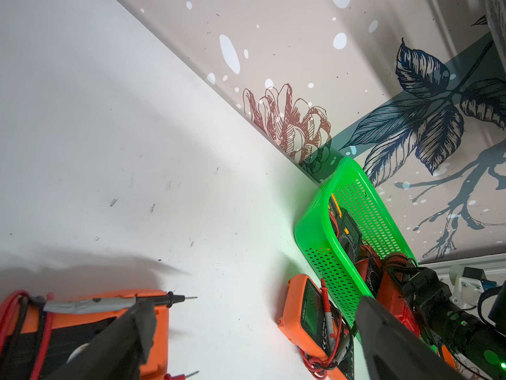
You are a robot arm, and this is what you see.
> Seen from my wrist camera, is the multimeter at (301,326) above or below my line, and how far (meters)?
0.19 m down
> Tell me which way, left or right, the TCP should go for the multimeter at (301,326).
right
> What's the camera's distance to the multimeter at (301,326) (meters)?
approx. 0.27 m
